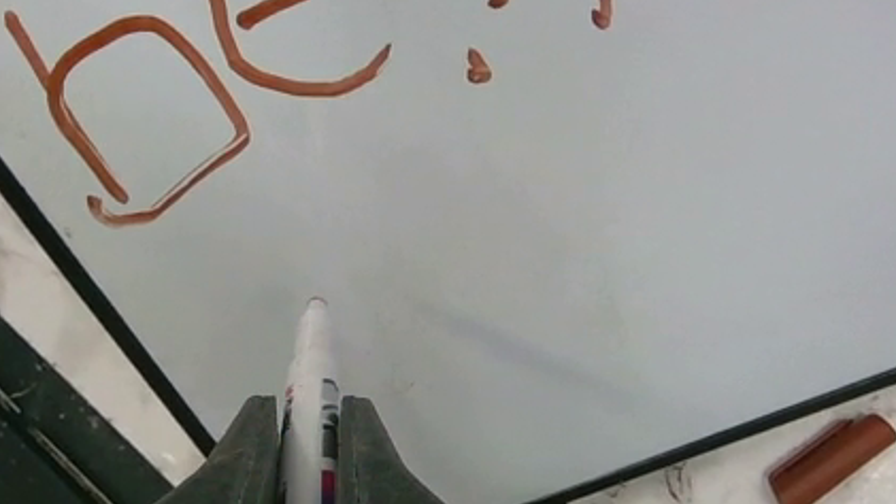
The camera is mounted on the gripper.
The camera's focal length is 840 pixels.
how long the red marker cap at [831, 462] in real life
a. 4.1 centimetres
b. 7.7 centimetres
a
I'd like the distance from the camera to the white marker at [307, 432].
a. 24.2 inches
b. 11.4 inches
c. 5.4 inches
c
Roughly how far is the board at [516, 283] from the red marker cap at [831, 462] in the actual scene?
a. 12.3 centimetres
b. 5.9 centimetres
a
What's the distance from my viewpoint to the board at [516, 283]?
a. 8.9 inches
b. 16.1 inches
a
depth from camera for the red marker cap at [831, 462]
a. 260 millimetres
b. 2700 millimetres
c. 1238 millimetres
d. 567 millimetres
a
